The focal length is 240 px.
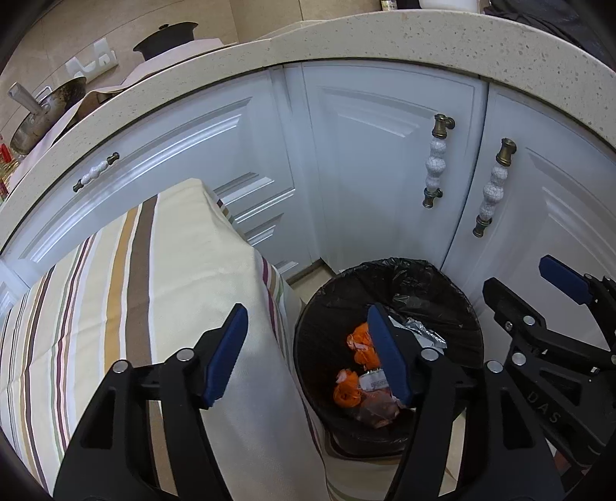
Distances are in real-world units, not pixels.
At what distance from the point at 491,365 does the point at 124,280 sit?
0.933ft

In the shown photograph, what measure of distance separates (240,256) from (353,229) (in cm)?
36.7

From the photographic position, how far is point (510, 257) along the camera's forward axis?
206mm

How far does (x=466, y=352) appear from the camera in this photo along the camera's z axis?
0.26 metres

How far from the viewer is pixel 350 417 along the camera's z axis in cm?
26.7

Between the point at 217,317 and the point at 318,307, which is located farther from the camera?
the point at 318,307

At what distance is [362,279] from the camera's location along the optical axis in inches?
14.50

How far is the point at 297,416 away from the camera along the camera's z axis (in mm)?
124

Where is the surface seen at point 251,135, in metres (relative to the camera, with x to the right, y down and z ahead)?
(-0.121, -0.239, 0.451)

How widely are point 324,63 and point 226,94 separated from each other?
0.637 feet

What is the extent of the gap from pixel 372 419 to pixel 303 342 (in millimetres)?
153

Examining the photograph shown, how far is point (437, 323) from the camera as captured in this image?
1.075 ft

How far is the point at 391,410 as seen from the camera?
10.54 inches

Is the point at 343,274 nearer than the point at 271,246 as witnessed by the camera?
Yes

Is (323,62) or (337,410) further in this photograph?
(323,62)

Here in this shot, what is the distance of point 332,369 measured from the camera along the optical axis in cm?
31.6

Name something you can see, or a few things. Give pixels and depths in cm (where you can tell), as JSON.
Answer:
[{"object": "black liner", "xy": [404, 281], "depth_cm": 36.9}, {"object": "pan", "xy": [42, 112]}, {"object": "dark pot", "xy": [166, 39]}, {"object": "speckled countertop", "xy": [346, 34]}, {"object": "striped cloth", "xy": [127, 278], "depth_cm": 18.9}]

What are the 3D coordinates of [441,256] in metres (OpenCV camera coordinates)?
(0.199, 0.011, 0.320)
